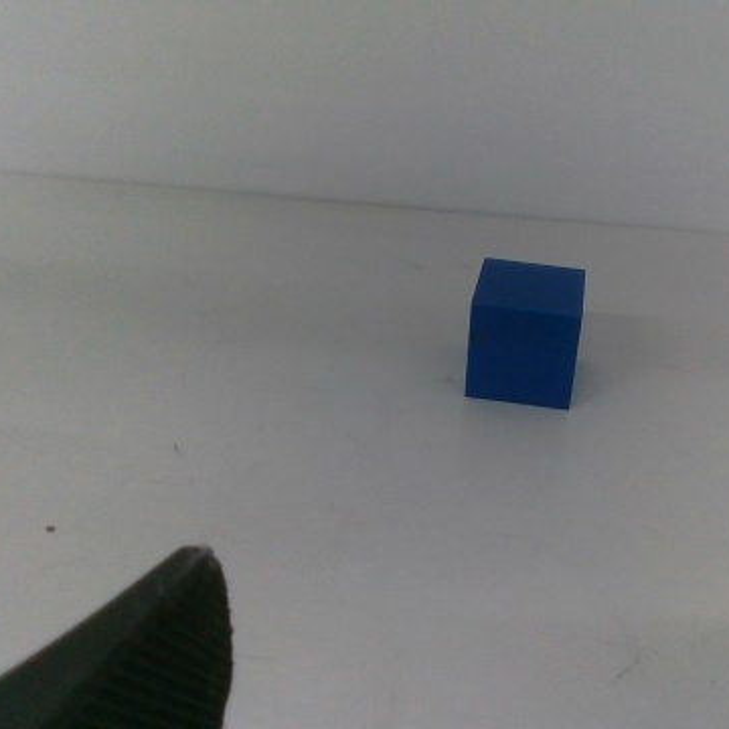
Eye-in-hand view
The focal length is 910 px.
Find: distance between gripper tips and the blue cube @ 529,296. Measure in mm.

317 millimetres

